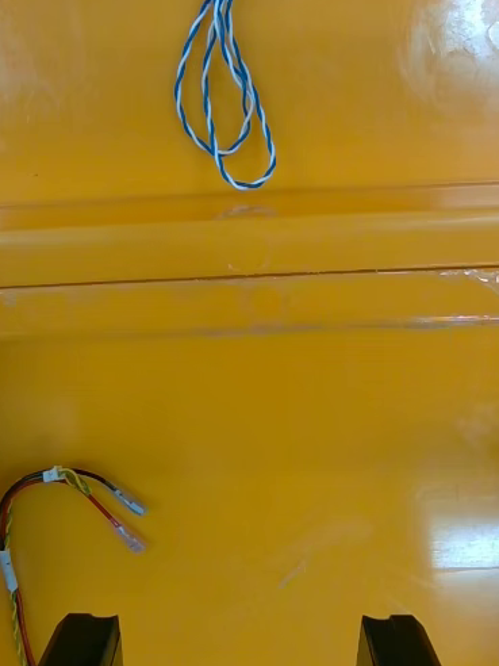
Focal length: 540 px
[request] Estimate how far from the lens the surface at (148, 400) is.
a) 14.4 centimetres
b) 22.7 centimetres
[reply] b
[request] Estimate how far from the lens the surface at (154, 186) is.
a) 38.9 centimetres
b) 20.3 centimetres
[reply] b
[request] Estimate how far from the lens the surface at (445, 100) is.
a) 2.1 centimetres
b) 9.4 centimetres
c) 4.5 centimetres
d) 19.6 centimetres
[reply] d
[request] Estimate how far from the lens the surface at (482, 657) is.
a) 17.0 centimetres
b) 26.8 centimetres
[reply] b
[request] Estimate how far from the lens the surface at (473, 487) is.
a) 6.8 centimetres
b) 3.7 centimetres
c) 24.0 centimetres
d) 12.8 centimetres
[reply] c
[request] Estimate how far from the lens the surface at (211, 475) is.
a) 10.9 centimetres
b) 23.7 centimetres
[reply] b
